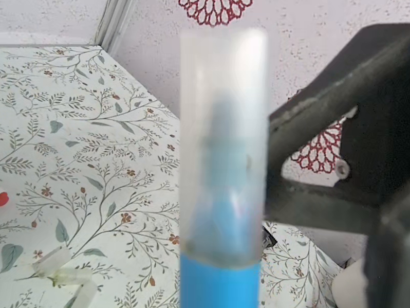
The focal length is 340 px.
the translucent pen cap @ (x=226, y=118) estimated length:
4 centimetres.
